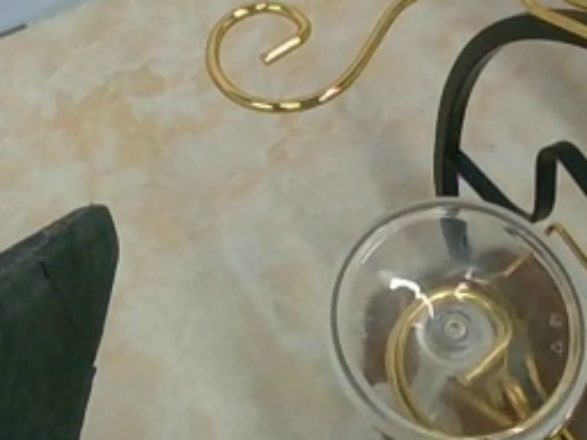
Operator: Which lies at the greater depth: the spot at (384,239) or the spot at (24,24)?
1: the spot at (24,24) 2: the spot at (384,239)
Robot: 1
Operator: Compute the depth of the spot at (560,280) in camera coordinates.
1: 46.9 centimetres 2: 23.8 centimetres
Robot: 2
Operator: what is distance of the spot at (572,303) to the camera
1: 10.9 centimetres 2: 50.8 centimetres 3: 23.5 centimetres 4: 109.8 centimetres
Robot: 3
Operator: Work out how far the spot at (257,406) is from the camera's viewpoint.
1: 50.4 centimetres 2: 102.9 centimetres
Robot: 1
Operator: The spot at (331,72) — depth?
1: 60.4 centimetres 2: 420.1 centimetres 3: 220.1 centimetres 4: 115.4 centimetres
Robot: 1
Operator: Depth of the spot at (533,431) from the viewer?
1: 22.5 centimetres 2: 33.8 centimetres 3: 50.8 centimetres
Robot: 1
